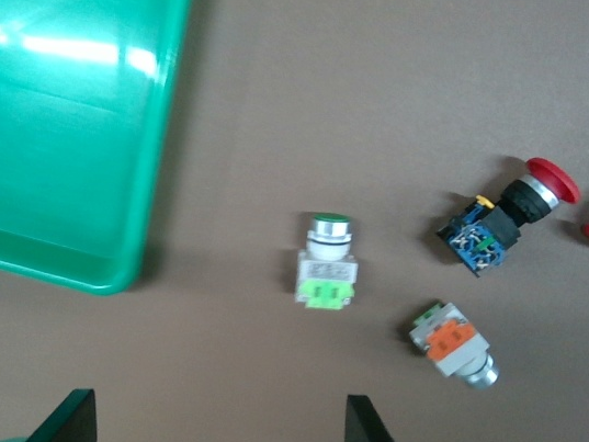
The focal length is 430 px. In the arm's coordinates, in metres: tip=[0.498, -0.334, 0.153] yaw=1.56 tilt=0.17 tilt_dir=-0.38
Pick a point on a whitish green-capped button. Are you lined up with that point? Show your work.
Whitish green-capped button: at (326, 270)
Where the gripper would land: (247, 288)
Offset right in the image ≈ 0.055 m
Offset up in the image ≈ 0.023 m
Image right, in the arm's axes = (cos(yaw), sin(yaw)) = (cos(1.56), sin(1.56)) = (0.011, 1.000)
Image up, in the arm's axes = (-sin(yaw), cos(yaw)) = (-1.000, 0.011)
Move = offset right × image right + offset up × image up = 0.055 × (0.011, 1.000) + 0.023 × (-1.000, 0.011) = (-0.022, 0.055) m
New position = tip + move = (0.498, -0.334) + (-0.022, 0.055) = (0.476, -0.279) m
Length of the move = √((-0.022)² + 0.055²) = 0.059 m
Lined up (within 0.02 m)? 0.059 ≥ 0.02, so no
